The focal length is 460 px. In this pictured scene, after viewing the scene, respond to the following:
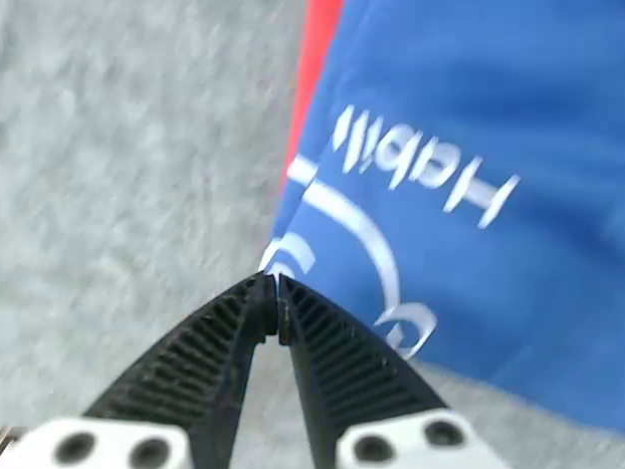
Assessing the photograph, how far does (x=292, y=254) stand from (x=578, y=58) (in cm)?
11.9

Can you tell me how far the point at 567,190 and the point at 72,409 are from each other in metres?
0.275

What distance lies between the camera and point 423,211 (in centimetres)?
18.1

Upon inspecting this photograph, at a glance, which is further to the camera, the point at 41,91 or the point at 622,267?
the point at 41,91

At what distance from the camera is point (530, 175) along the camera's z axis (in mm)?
168

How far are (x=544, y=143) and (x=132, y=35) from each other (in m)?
0.166

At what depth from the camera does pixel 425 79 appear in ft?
0.520

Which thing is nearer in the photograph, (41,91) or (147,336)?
(41,91)

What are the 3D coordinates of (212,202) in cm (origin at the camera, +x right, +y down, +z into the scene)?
(-4.8, -1.5, 21.7)

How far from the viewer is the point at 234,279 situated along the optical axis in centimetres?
23.4

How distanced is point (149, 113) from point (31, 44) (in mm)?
53

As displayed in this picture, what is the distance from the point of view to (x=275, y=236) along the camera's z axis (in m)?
0.199

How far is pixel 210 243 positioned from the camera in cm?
22.5

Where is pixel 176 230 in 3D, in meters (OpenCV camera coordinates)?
(-0.067, -0.002, 0.222)

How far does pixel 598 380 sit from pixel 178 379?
17.2 centimetres

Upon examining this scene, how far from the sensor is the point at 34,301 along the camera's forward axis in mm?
235

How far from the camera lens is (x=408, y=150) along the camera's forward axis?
173mm

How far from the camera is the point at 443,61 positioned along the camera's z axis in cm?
15.4

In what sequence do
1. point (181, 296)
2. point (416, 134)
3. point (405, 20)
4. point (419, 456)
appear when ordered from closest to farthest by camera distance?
point (419, 456)
point (405, 20)
point (416, 134)
point (181, 296)

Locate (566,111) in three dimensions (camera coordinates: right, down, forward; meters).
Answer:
(0.086, -0.042, 0.156)

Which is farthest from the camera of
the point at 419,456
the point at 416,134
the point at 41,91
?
the point at 41,91

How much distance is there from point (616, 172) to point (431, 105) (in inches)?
2.68

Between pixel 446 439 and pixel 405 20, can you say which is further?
pixel 405 20
